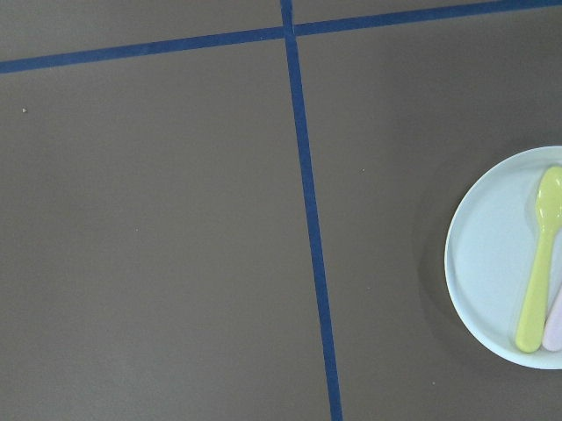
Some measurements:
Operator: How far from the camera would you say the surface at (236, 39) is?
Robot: Estimated at 13.7 inches.
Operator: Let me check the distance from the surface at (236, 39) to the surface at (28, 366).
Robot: approx 13.3 inches
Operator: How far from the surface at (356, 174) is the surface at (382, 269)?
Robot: ~3.4 inches
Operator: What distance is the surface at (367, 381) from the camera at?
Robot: 14.2 inches from the camera.
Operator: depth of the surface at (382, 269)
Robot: Somewhere near 14.1 inches.
